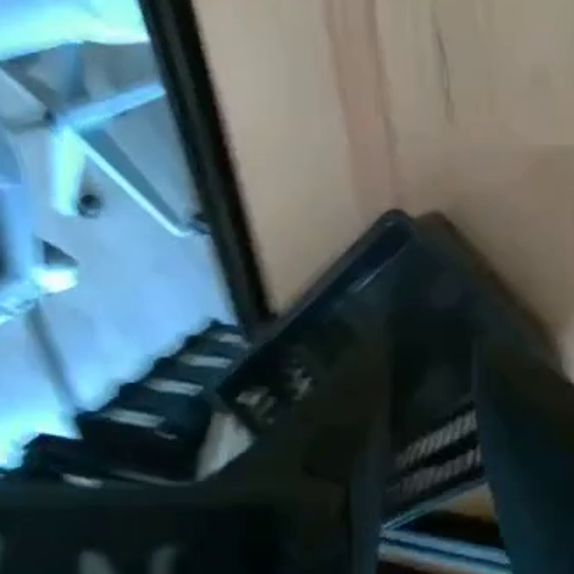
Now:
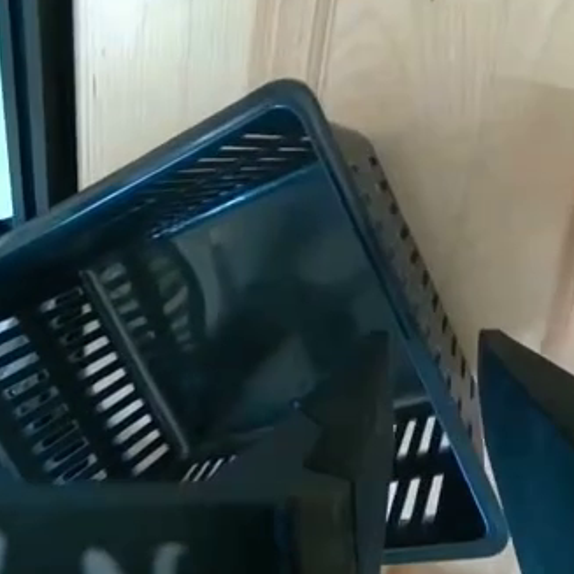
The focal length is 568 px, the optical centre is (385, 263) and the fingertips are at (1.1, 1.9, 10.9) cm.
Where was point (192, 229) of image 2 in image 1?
[350, 302]
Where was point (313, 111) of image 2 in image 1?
[409, 222]
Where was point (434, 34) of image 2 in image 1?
[462, 141]
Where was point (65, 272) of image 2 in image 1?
[285, 350]
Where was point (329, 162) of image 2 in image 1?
[427, 250]
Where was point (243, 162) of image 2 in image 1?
[374, 257]
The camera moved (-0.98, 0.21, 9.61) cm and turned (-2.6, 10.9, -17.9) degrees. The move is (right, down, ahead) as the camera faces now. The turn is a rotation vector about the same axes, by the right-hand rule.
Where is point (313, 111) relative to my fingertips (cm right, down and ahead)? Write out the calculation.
In image 1: (409, 222)
Lens distortion: small
Without the rotation = (409, 222) rotated by (2.6, -10.9, 17.9) degrees = (318, 188)
Disparity in y = 188 - 111 = 77 px
Pixels from centre = 188 - 263 = -75 px
Depth = (focal length * move down - pixels from centre * move ahead) / disparity = (568 * 0.21 - (-75) * 9.61) / 77 = (119.28 - (-720.75)) / 77 = 840.03 / 77 = 10.9 cm
Right of the camera = (x - centre x) * depth / focal length = (313 - 385) * 10.9 / 568 = -1.4 cm
Down from the camera = (y - centre y) * depth / focal length = (111 - 263) * 10.9 / 568 = -2.9 cm
Offset = (right, down, depth) - fingertips = (-1.4, -2.9, 10.9) - (1.1, 1.9, 10.9) = (-2.5, -4.8, 0.0) cm
Would closing now pinch that exact spot? no
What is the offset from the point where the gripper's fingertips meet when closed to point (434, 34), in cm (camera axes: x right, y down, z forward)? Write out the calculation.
In image 1: (462, 141)
Lens distortion: small
Without the rotation = (462, 141) rotated by (2.6, -10.9, 17.9) degrees = (393, 129)
Disparity in y = 129 - 34 = 95 px
Pixels from centre = 129 - 263 = -134 px
Depth = (focal length * move down - pixels from centre * move ahead) / disparity = (568 * 0.21 - (-134) * 9.61) / 95 = (119.28 - (-1287.74)) / 95 = 1407.02 / 95 = 14.8 cm
Right of the camera = (x - centre x) * depth / focal length = (434 - 385) * 14.8 / 568 = 1.3 cm
Down from the camera = (y - centre y) * depth / focal length = (34 - 263) * 14.8 / 568 = -6.0 cm
Offset = (right, down, depth) - fingertips = (1.3, -6.0, 14.8) - (1.1, 1.9, 10.9) = (0.2, -7.9, 3.9) cm
Would closing now pinch that exact spot? no
